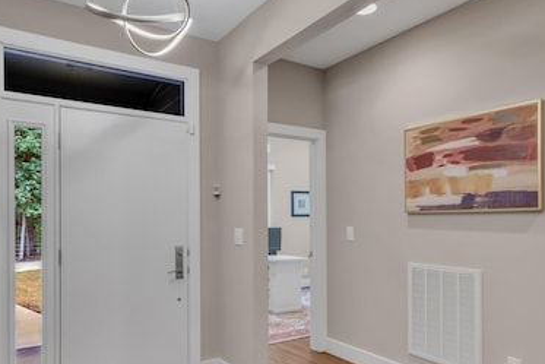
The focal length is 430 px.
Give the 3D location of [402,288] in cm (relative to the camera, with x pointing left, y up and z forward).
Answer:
(-102, -84, 337)

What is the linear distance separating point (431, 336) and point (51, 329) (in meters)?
2.62

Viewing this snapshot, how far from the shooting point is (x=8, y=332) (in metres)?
2.58

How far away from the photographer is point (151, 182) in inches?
125

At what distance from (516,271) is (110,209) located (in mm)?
2680

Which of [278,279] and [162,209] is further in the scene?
[278,279]

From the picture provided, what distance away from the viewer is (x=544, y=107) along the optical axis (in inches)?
102

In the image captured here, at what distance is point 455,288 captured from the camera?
2.98 meters

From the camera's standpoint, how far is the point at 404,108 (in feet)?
11.3

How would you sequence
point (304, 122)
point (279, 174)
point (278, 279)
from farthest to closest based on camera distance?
1. point (279, 174)
2. point (278, 279)
3. point (304, 122)

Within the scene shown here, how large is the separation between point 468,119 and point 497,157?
1.08 feet

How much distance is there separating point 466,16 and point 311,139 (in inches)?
63.6

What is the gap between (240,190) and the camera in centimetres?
321

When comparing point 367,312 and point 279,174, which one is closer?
point 367,312

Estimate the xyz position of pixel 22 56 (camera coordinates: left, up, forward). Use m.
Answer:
(1.64, 0.82, 2.84)

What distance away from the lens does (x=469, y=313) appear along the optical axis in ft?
9.43

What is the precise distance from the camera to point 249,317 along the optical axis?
3041mm

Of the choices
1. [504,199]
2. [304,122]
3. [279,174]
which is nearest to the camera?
[504,199]

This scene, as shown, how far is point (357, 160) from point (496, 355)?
1.84 meters

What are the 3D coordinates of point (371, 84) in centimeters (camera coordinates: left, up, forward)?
(-83, 81, 373)

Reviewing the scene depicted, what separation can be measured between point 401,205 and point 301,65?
1.63 metres

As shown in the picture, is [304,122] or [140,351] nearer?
[140,351]

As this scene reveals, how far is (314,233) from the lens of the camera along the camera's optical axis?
4128mm
